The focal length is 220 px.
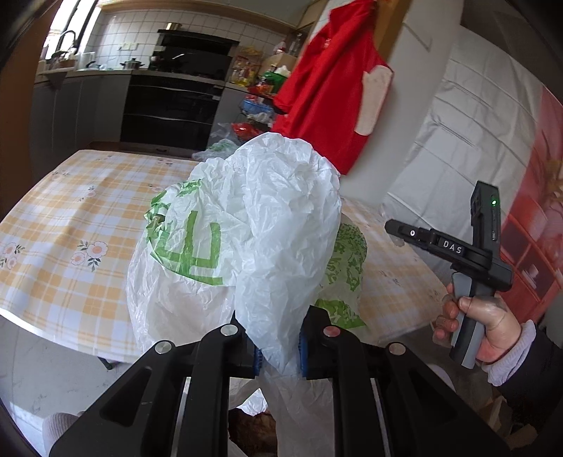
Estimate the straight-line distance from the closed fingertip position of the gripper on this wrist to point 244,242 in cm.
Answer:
3.7

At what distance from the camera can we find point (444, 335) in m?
0.200

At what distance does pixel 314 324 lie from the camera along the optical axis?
0.085m

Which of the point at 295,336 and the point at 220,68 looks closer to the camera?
the point at 295,336

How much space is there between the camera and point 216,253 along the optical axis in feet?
0.446

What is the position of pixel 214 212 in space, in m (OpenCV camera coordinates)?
(-0.044, -0.014, 0.142)

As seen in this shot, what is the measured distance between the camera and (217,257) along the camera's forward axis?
5.33 inches

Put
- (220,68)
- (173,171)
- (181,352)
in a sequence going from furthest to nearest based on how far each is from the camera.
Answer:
(220,68), (173,171), (181,352)

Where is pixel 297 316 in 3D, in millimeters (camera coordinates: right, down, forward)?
(7, 33, 82)

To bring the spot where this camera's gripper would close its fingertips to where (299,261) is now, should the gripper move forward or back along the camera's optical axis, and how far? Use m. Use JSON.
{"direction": "back", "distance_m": 0.045}

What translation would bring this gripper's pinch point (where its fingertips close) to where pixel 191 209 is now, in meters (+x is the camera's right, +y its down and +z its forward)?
(-0.064, -0.052, 0.017)

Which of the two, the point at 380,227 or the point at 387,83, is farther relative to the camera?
the point at 380,227

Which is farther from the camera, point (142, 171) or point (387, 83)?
point (387, 83)

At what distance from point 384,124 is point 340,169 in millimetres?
278

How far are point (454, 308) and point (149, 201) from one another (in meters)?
0.555

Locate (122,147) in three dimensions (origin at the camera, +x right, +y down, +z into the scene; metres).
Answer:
(-1.479, -0.808, 1.520)

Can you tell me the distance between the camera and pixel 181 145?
1.790 m

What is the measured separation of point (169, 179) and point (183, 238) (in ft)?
1.421

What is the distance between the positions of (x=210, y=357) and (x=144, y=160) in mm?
660

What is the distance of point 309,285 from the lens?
0.085m

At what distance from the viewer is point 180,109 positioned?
157.4cm

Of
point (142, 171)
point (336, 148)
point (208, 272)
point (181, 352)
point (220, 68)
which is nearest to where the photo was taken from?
point (181, 352)

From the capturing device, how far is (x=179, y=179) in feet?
1.676

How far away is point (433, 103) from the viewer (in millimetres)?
661

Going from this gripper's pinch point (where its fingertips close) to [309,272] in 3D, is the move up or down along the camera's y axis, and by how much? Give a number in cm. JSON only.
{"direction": "up", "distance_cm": 1.9}

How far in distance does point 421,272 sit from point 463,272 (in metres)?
0.470
